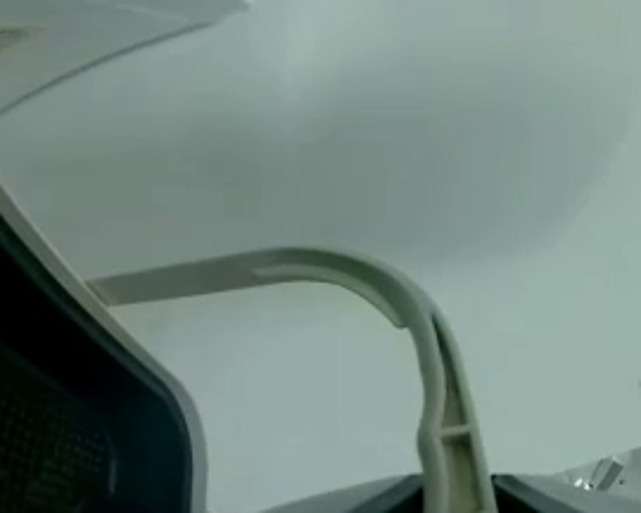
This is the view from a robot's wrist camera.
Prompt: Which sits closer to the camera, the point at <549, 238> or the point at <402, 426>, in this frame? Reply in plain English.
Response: Of the point at <549, 238> and the point at <402, 426>, the shallower in depth is the point at <549, 238>.

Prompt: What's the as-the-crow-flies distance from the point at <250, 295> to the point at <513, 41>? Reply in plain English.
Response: The actual distance between the point at <250, 295> and the point at <513, 41> is close to 37.7 cm.

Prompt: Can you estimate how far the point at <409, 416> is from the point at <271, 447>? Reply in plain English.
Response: The point at <271, 447> and the point at <409, 416> are 24.5 cm apart.

